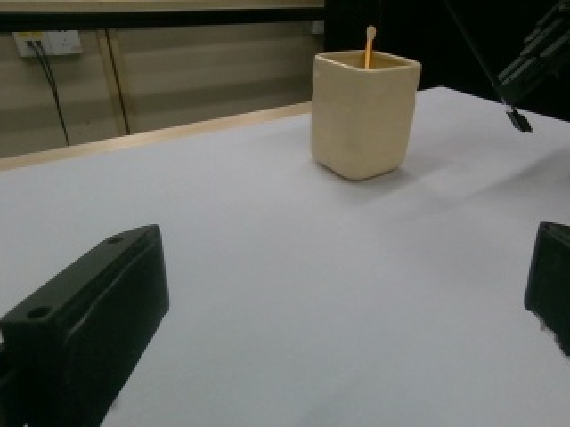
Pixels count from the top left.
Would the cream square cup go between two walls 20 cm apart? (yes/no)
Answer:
yes
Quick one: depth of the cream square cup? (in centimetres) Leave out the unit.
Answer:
33.6
